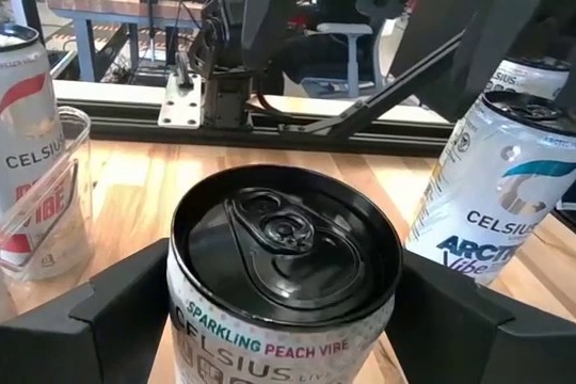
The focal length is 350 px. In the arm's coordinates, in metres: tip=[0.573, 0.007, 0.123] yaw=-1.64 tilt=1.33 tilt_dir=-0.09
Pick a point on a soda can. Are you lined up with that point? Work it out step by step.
Soda can: at (284, 235)
Going straight down, the gripper lands at: (275, 255)
Error right in the picture ≈ -0.002 m
Error up in the picture ≈ -0.015 m, ignoring height (the point only appears above the landing spot because of the viewpoint)
Picture right, in the arm's axes = (cos(yaw), sin(yaw)) = (cos(-1.64), sin(-1.64)) = (-0.069, -0.998)
Picture up, in the arm's axes = (-sin(yaw), cos(yaw)) = (0.998, -0.069)
Move = error right × picture right + error up × picture up = -0.002 × (-0.069, -0.998) + (-0.015) × (0.998, -0.069) = (-0.015, 0.003) m
Goal = tip + move = (0.573, 0.007) + (-0.015, 0.003) = (0.558, 0.010) m
Distance to move = √((-0.015)² + 0.003²) = 0.015 m
Lined up (within 0.02 m)? 0.015 < 0.02, so yes
